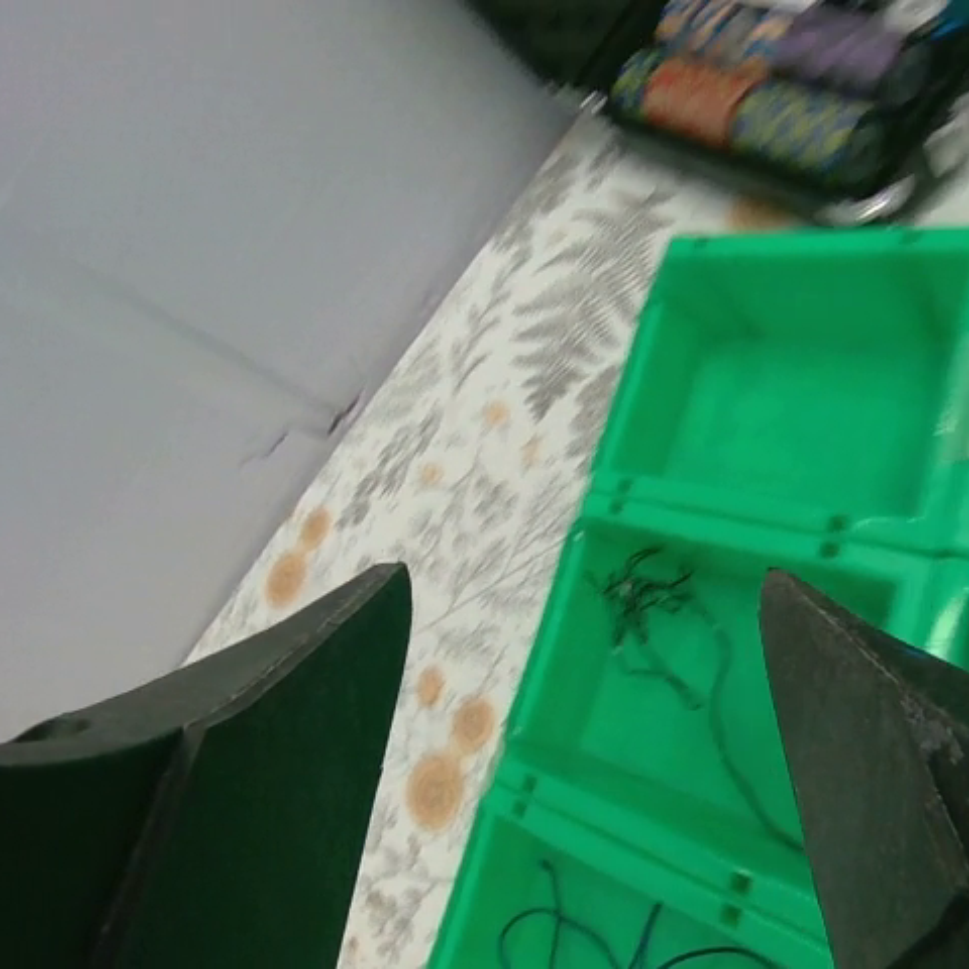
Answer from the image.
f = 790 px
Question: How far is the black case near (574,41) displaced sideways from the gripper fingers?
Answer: The lateral move that lines the hand up with the black case near (574,41) is 1.2 cm to the left.

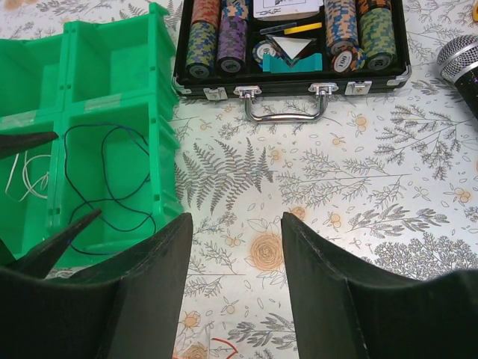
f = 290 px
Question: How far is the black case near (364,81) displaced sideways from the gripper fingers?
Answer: The lateral move that lines the hand up with the black case near (364,81) is 15.0 cm to the right.

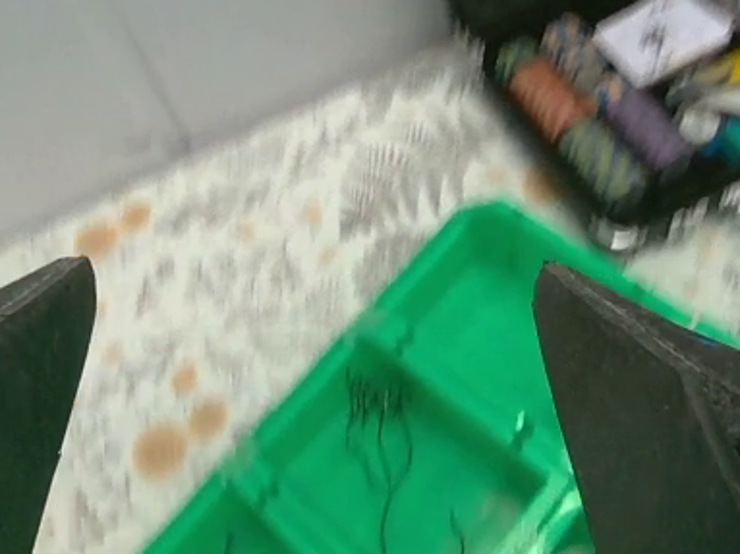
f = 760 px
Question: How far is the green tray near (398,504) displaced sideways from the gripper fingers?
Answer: The lateral move that lines the hand up with the green tray near (398,504) is 5.1 cm to the right.

